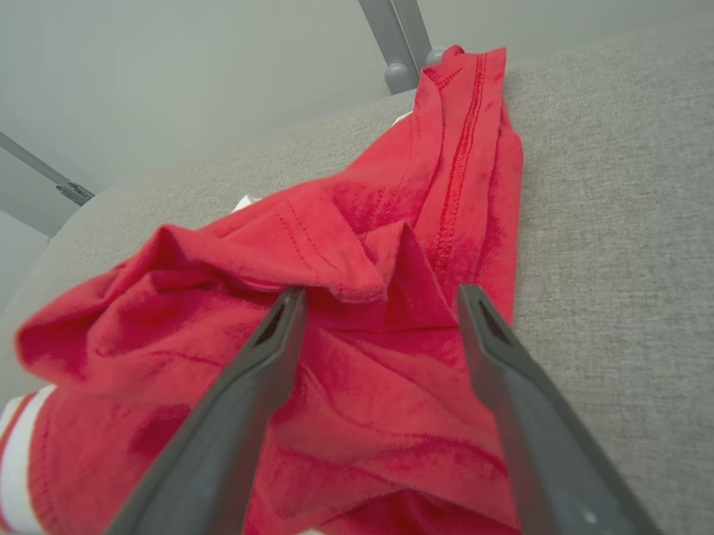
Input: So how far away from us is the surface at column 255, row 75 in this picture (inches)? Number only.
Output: 25.0
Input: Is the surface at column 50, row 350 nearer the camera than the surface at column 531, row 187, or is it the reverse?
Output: surface at column 50, row 350
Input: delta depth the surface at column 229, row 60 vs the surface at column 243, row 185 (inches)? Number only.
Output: 12.2
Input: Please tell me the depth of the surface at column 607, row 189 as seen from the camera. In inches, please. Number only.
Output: 6.4
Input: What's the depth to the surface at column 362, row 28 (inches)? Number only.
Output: 20.7
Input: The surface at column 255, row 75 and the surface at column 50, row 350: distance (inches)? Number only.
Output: 25.2
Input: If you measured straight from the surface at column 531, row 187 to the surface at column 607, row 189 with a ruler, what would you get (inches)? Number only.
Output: 1.3
